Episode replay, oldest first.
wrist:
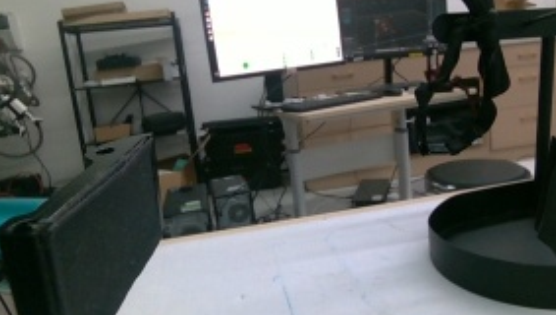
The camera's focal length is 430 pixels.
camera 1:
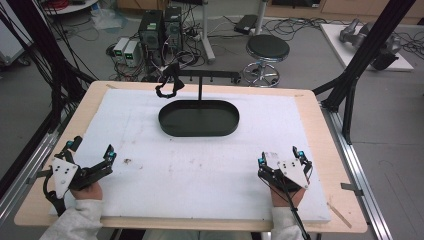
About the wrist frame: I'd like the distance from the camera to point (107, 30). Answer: That's 2.81 meters.
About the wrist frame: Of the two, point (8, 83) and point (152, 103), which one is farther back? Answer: Point (152, 103) is further.
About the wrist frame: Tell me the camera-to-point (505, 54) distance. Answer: The camera is 2.66 meters from point (505, 54).
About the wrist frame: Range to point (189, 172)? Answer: The depth is 2.61 meters.
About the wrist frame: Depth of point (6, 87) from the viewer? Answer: Point (6, 87) sits about 2.54 meters away.
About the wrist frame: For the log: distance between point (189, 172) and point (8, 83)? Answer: About 1.17 meters apart.
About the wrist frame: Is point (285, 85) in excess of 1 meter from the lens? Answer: yes
